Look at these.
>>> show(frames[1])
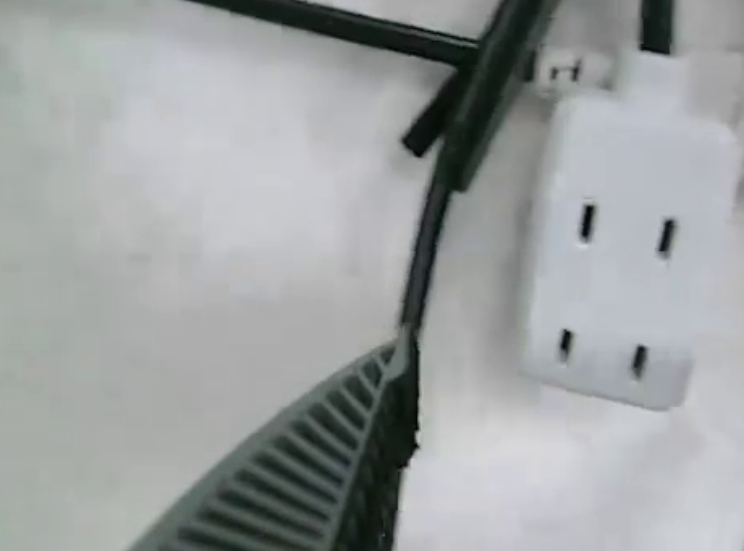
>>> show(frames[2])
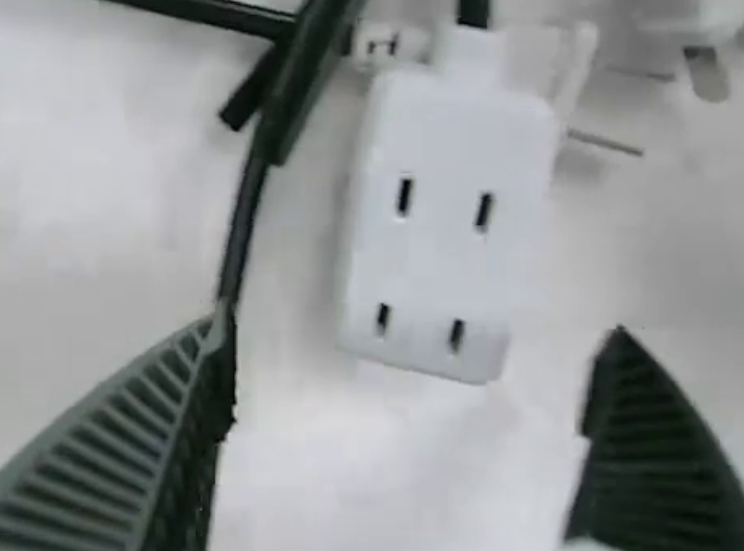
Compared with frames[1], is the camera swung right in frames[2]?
yes

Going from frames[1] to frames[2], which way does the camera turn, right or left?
right

